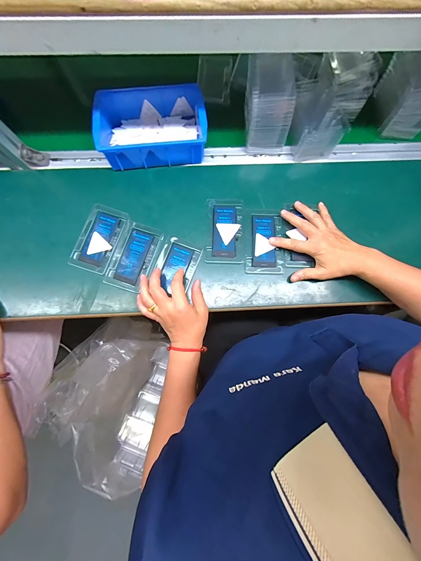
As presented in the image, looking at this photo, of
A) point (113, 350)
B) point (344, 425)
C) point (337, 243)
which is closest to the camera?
point (344, 425)

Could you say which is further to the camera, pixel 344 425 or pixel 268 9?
pixel 268 9

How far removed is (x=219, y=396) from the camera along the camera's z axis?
9.04 inches

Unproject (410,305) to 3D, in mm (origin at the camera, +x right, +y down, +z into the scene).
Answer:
(333, 41, 391)

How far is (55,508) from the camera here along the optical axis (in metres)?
1.073

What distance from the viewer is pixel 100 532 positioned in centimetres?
112.7

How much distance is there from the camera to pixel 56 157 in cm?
48.1

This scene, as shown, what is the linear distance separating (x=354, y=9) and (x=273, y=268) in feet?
1.152

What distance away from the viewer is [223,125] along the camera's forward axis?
1.668 feet

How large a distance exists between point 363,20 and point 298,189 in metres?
0.229

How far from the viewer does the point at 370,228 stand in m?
0.467

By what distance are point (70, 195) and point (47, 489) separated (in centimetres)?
137.1

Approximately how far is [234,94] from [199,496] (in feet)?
2.137

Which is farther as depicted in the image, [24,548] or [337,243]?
[24,548]

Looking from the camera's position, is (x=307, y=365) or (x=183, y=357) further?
(x=183, y=357)

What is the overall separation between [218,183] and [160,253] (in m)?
0.186

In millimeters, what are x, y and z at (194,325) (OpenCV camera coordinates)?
(-27, 73, 385)

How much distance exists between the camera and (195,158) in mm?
471

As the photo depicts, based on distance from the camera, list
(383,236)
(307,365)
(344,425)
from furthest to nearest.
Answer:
(383,236)
(307,365)
(344,425)

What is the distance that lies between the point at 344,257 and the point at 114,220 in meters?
0.425

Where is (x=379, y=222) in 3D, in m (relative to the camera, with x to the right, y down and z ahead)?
(0.336, -0.115, 0.467)

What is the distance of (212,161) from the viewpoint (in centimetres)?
49.8

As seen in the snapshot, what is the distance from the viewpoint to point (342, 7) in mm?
284
